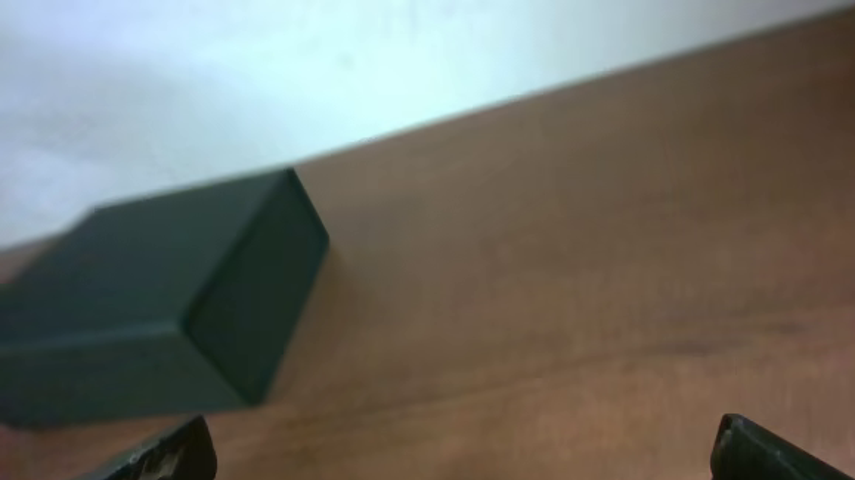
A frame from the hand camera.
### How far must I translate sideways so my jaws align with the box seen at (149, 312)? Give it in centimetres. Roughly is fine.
Left by 19 centimetres.

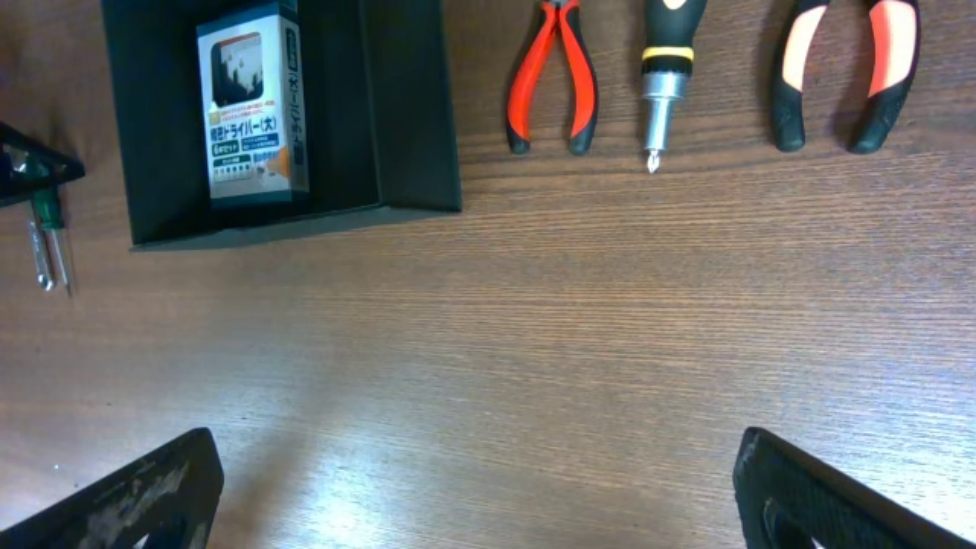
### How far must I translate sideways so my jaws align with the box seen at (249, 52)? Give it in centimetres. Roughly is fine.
Left by 16 centimetres.

